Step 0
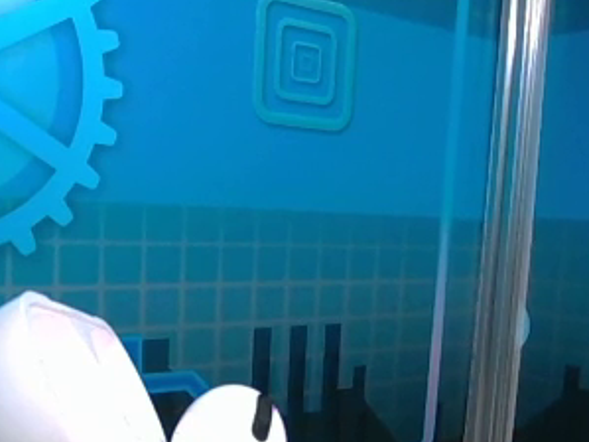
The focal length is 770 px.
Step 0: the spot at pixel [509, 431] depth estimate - 34 inches
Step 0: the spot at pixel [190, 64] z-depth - 25 inches
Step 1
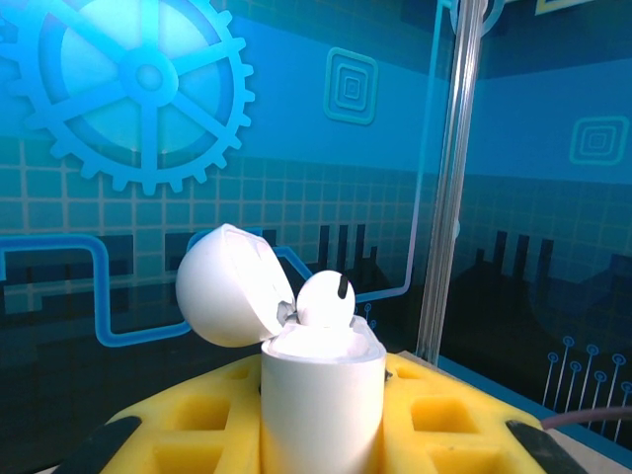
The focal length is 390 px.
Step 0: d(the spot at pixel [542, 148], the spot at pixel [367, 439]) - 14 inches
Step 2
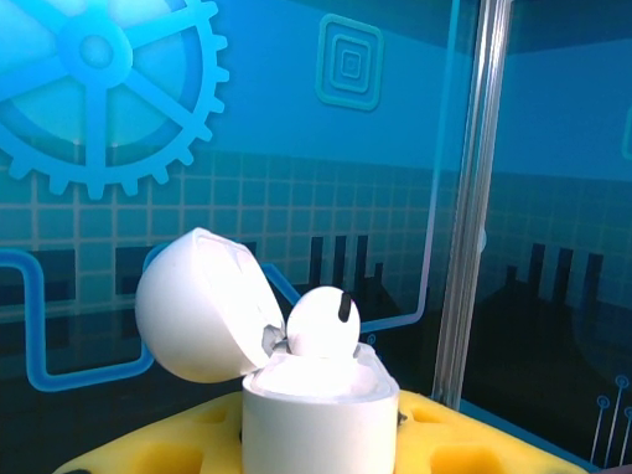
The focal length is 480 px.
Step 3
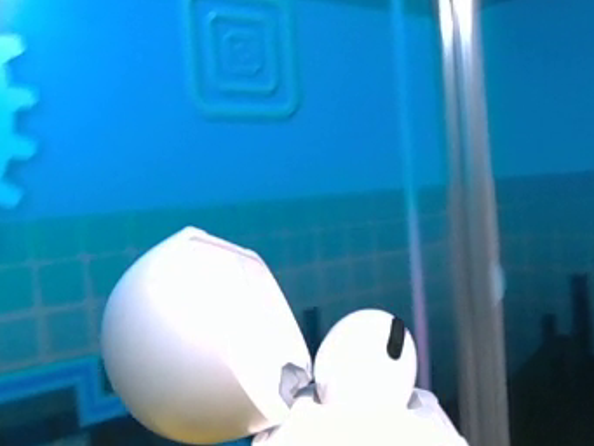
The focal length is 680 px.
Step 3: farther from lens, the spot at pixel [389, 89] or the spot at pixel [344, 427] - the spot at pixel [389, 89]
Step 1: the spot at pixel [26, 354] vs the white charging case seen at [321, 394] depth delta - 15 inches
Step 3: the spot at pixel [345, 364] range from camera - 3 inches
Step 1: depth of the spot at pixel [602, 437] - 25 inches
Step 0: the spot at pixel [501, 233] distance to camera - 34 inches
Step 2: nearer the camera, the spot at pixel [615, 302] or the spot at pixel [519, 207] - the spot at pixel [615, 302]
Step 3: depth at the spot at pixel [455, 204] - 30 inches
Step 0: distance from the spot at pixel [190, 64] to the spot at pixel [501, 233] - 16 inches
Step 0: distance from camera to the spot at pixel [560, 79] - 34 inches
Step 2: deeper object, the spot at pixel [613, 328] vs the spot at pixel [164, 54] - the spot at pixel [613, 328]
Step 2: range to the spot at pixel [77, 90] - 19 inches
